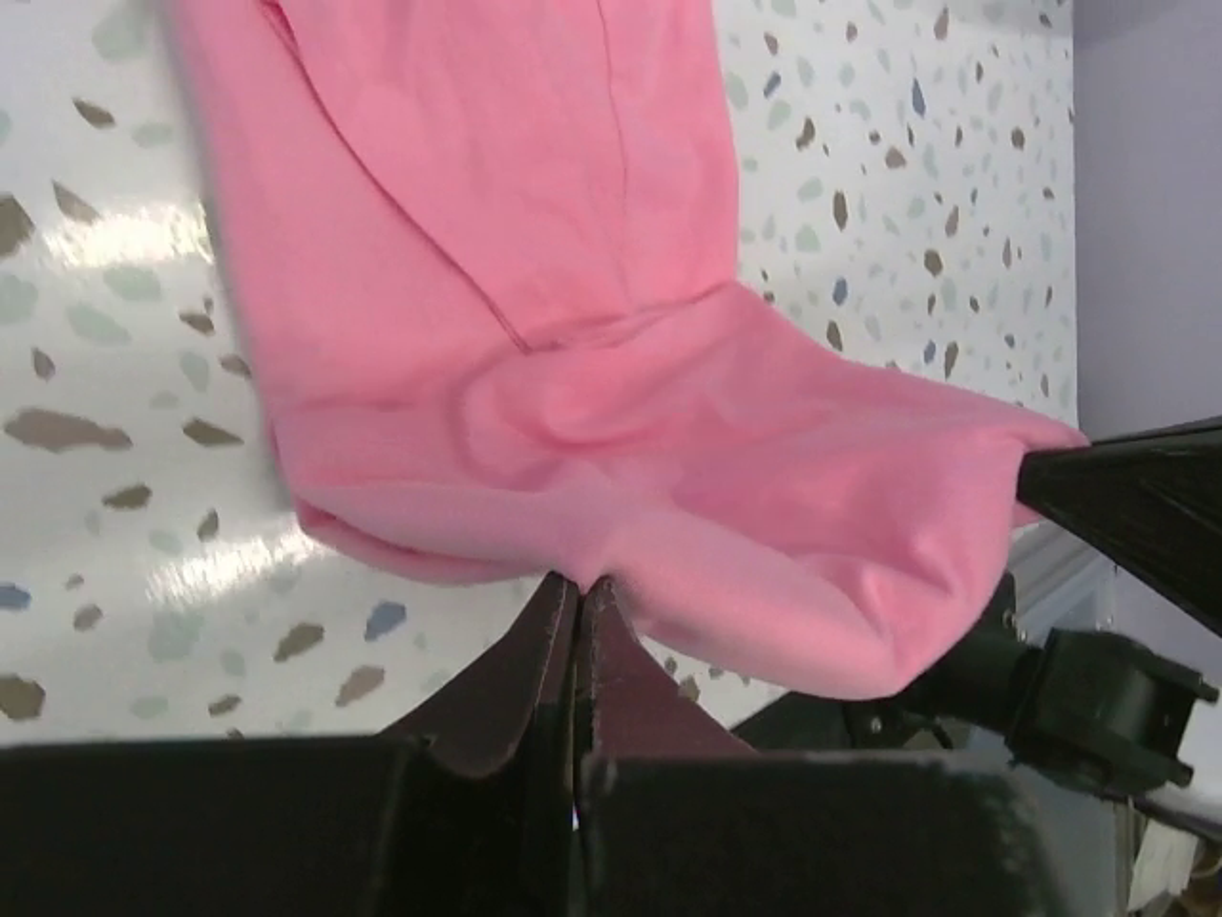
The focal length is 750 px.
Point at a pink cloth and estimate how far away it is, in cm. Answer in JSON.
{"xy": [520, 371], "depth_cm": 29.2}
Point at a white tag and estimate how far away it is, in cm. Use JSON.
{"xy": [1169, 851], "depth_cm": 85.0}
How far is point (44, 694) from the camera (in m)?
0.229
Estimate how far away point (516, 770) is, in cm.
5.6
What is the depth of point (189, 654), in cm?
25.2
